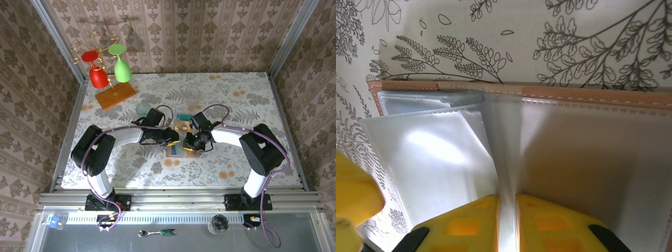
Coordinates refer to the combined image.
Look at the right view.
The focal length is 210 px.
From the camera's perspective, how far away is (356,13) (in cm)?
11.0

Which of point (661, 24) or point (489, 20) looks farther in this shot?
point (489, 20)

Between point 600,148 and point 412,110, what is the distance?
9.1cm

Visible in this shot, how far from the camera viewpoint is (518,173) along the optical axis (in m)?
0.090

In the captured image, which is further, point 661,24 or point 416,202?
point 416,202

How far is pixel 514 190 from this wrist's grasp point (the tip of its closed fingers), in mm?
7

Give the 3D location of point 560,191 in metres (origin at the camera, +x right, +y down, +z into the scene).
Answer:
(0.022, 0.027, 0.083)

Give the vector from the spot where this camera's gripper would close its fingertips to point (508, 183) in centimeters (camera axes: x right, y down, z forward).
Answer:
(0.0, -0.9, 0.3)

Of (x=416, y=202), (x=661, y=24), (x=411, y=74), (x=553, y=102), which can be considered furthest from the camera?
(x=416, y=202)

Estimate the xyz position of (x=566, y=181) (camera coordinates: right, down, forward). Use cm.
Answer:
(2.4, 2.1, 7.9)

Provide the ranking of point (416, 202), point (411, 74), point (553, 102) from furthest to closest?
point (416, 202) > point (411, 74) > point (553, 102)

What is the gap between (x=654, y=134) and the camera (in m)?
0.058

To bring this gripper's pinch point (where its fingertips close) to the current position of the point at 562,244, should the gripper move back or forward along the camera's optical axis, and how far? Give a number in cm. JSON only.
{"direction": "back", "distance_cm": 3.5}

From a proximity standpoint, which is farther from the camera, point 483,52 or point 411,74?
point 411,74

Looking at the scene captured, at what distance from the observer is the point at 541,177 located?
85 millimetres

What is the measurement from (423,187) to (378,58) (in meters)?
0.080

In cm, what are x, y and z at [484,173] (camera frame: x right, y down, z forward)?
(-1.0, 2.3, 9.8)

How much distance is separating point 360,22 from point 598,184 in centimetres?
14.2

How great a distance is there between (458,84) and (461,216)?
54mm

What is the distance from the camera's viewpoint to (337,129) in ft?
0.644

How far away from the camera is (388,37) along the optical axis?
10.3 centimetres

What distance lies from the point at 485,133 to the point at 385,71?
0.241ft

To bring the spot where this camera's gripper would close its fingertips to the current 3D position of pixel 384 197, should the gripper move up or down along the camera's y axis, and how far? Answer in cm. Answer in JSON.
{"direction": "down", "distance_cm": 3.5}

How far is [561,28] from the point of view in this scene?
6.0 cm

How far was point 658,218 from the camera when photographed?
6.7 cm

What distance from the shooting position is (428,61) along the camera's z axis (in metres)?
0.095

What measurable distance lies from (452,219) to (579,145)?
0.050 m
